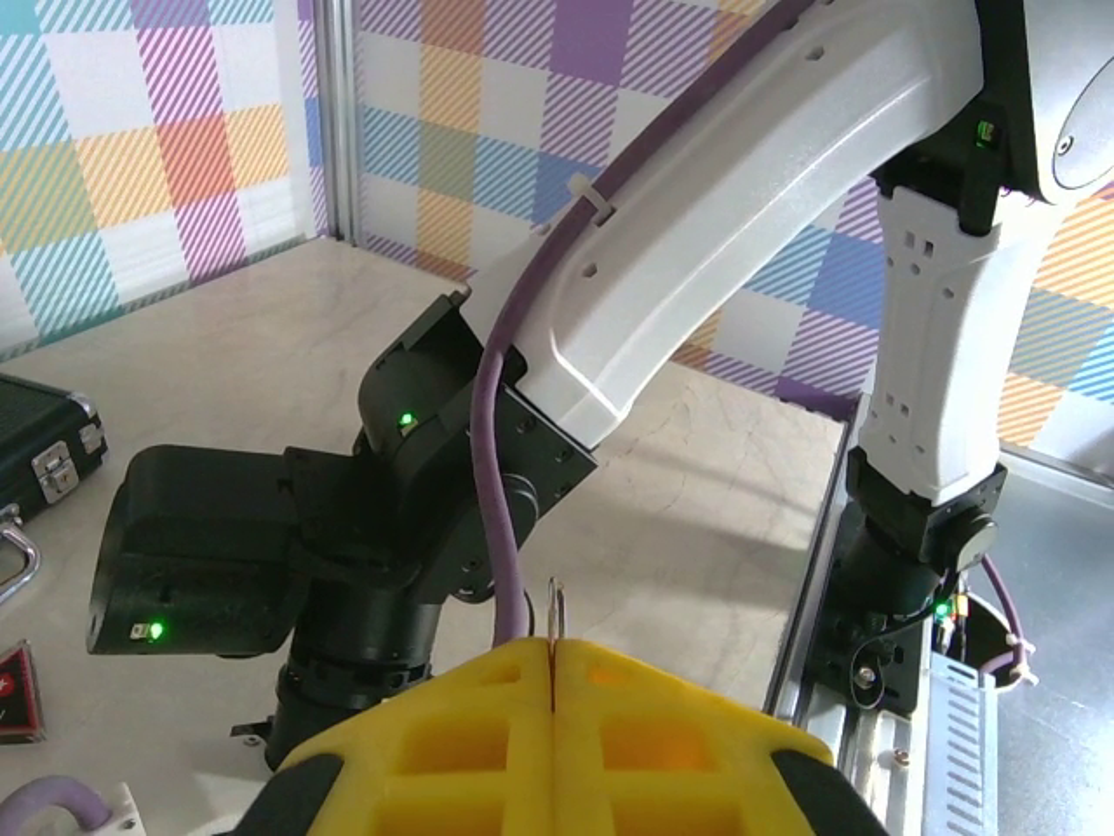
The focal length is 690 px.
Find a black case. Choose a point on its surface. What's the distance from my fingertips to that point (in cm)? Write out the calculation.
Where the fingertips would meet: pixel (553, 679), depth ~ 9.3 cm
Black case: pixel (53, 434), depth ~ 46.8 cm
Ahead = object depth - fingertip depth = 46.8 - 9.3 = 37.5 cm
Right of the fingertips ~ -34.3 cm
Down from the fingertips ~ -2.5 cm
Distance = sqrt(ahead**2 + right**2 + down**2) = sqrt(37.5**2 + (-34.3)**2 + (-2.5)**2) = 50.9 cm
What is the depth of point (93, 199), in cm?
67.4
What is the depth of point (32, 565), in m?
0.440
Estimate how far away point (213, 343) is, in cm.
68.9
